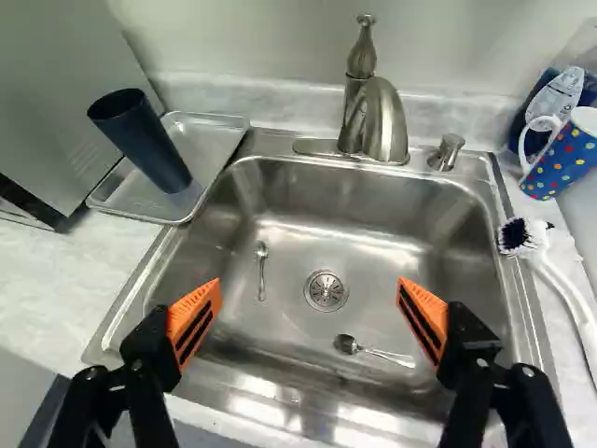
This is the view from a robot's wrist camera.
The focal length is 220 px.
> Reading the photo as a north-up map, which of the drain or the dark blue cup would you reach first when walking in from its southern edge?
the drain
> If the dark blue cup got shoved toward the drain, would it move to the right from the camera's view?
yes
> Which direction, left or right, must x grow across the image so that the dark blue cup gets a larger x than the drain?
left
